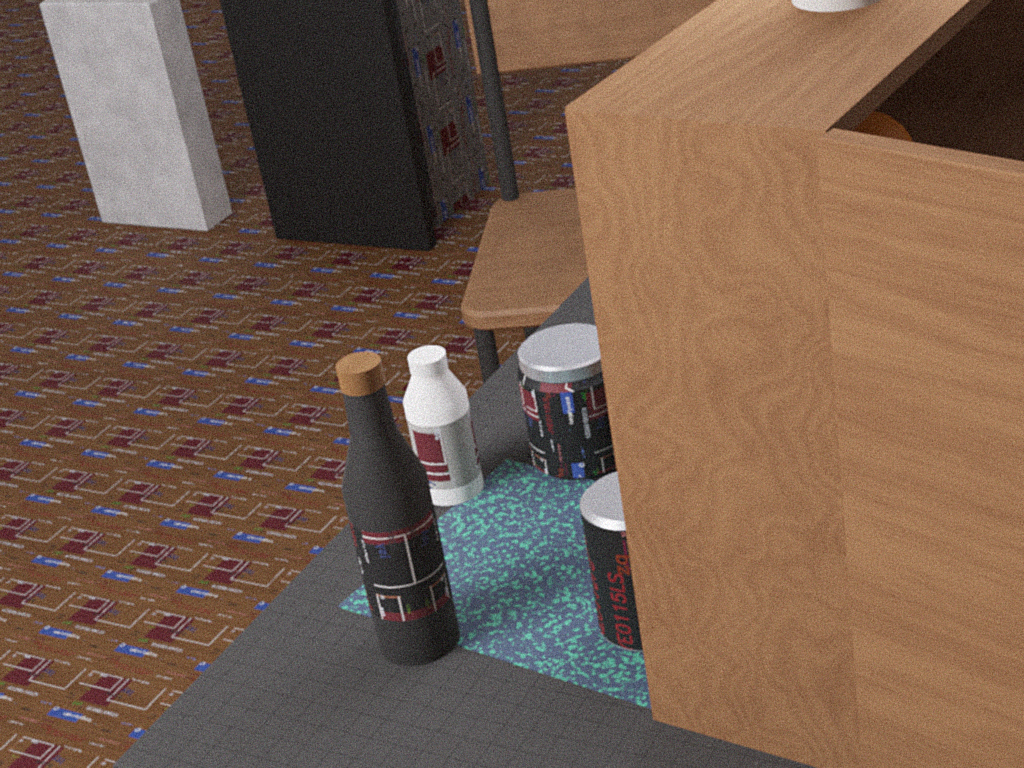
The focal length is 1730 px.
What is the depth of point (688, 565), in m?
1.053
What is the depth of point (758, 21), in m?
1.022
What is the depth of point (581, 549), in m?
1.324
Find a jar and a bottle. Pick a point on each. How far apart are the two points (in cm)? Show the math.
Jar: at (566, 402), depth ~ 137.0 cm
Bottle: at (393, 524), depth ~ 117.1 cm
Difference across the image ~ 14.8 cm
Depth difference = 137.0 - 117.1 = 19.9 cm
Distance = sqrt(difference across the image**2 + depth difference**2) = sqrt(14.8**2 + 19.9**2) = 24.8 cm
